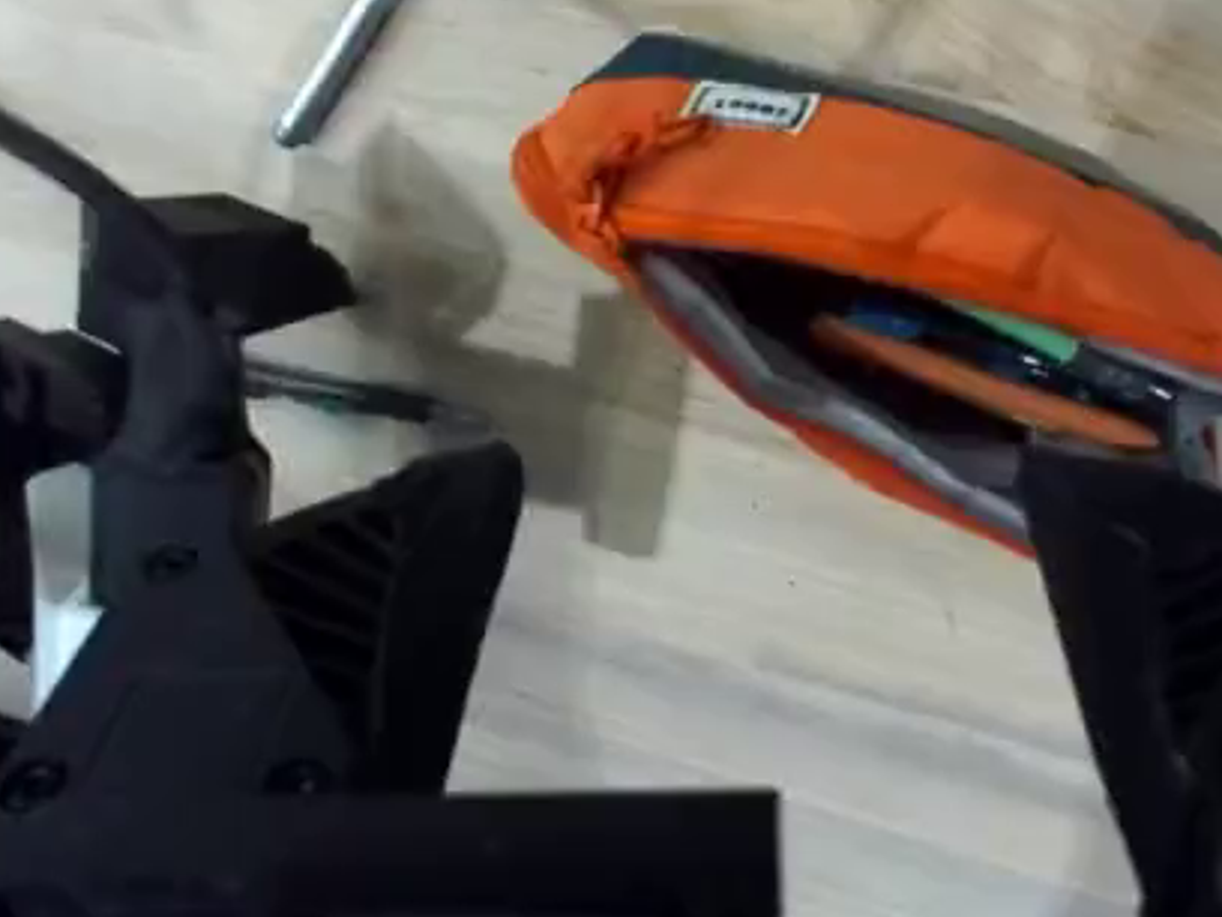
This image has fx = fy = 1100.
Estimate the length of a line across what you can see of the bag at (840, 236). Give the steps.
Actual size ≈ 22.2 cm
Opposite edges: (584, 85), (1210, 456)
Size in pixels = √((1210 − 584)² + (456 − 85)²) = 728 px
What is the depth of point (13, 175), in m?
0.431
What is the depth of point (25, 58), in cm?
41.3
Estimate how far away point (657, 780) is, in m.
0.456
